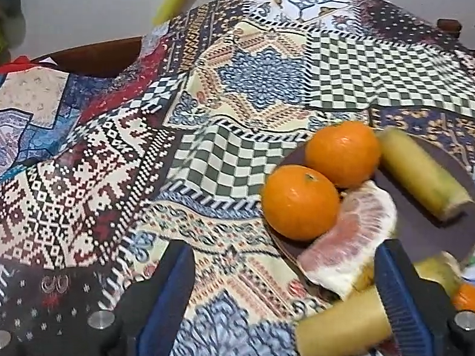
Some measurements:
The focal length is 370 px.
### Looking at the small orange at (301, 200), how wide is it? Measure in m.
approximately 0.061 meters

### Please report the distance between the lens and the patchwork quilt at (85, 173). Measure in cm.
approximately 33.3 centimeters

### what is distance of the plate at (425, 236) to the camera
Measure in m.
approximately 0.295 meters

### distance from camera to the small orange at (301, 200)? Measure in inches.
approximately 10.7 inches

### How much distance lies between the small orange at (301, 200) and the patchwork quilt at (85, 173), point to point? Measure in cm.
approximately 22.1 centimeters

